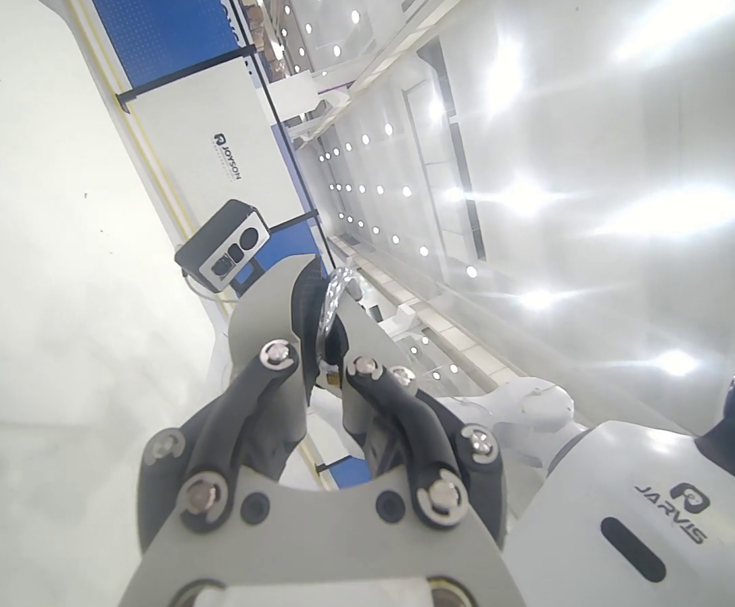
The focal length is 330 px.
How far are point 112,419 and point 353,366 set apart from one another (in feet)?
0.979

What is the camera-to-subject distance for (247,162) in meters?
2.734

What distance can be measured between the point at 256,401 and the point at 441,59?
218.95 inches

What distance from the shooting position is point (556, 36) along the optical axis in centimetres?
316.2

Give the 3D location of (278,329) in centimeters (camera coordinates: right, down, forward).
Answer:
(-2.8, 0.8, 9.9)

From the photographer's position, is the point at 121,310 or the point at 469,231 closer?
the point at 121,310

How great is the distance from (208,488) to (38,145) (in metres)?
0.416

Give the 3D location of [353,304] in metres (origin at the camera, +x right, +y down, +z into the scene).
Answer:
(-0.005, 0.000, 0.117)

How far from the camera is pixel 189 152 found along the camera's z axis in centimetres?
257.0

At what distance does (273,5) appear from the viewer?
5725 millimetres

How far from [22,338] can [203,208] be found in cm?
302.1

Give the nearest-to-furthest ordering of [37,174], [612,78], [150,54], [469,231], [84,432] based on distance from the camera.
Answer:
1. [84,432]
2. [37,174]
3. [150,54]
4. [612,78]
5. [469,231]

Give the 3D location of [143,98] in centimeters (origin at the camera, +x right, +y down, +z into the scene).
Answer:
(-182.4, -167.5, 231.7)

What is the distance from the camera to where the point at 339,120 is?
6.838 meters

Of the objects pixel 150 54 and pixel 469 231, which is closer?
pixel 150 54

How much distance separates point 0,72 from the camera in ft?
0.767

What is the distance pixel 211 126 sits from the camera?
2533 millimetres

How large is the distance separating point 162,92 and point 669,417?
648.1 centimetres

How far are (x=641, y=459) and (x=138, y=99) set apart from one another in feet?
11.290

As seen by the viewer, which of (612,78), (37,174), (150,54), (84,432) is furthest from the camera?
(612,78)

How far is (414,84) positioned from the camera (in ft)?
16.119

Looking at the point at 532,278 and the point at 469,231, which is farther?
the point at 469,231

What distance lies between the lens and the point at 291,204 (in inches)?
118.86
